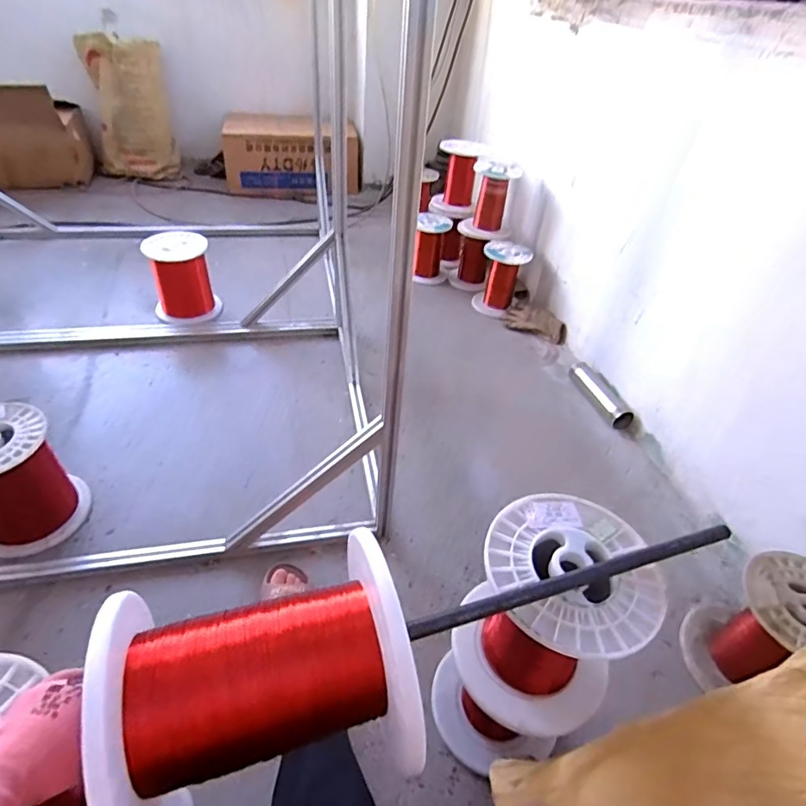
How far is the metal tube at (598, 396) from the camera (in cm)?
150.5
